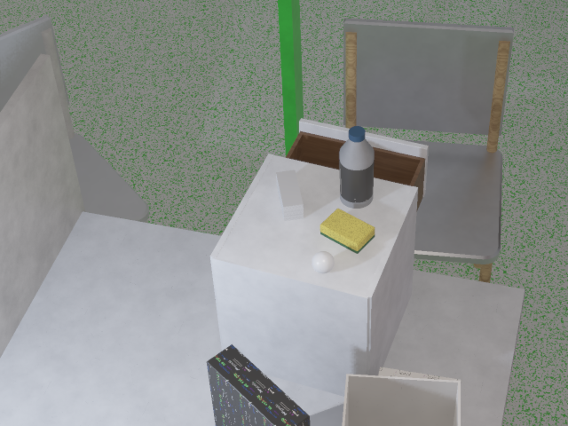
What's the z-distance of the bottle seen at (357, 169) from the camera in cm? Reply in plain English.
That's 207 cm.

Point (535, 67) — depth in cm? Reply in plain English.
I'd say 407 cm.

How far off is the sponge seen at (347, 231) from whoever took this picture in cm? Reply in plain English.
It's about 207 cm away.

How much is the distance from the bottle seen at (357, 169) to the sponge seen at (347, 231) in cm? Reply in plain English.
Roughly 11 cm.

